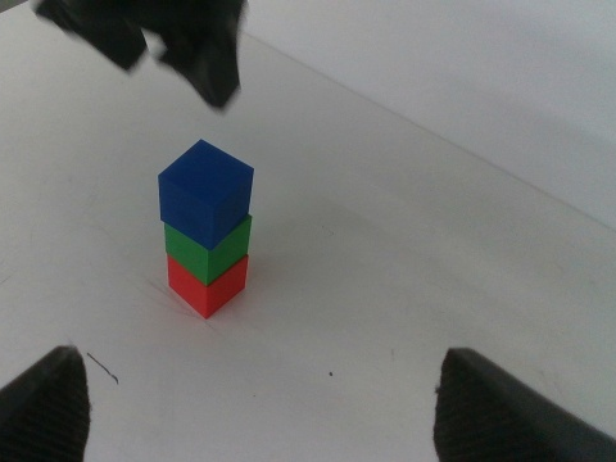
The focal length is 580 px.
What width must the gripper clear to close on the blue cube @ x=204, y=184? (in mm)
70

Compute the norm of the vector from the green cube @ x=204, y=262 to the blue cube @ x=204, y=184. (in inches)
2.8

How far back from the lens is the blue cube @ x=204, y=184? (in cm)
41.0

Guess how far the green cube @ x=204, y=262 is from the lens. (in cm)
45.2

